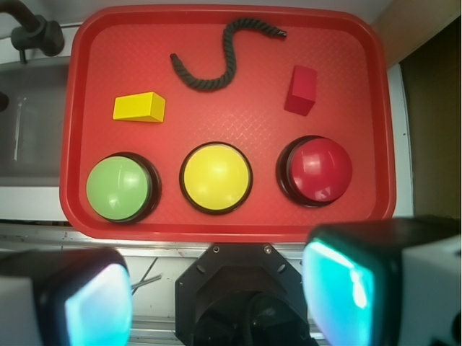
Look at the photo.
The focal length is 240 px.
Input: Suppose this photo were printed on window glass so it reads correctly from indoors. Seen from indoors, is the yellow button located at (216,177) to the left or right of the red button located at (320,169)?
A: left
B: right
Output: A
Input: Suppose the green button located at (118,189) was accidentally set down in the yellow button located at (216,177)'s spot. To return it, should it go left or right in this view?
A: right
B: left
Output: B
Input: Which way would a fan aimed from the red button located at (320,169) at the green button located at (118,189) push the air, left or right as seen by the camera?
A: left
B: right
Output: A
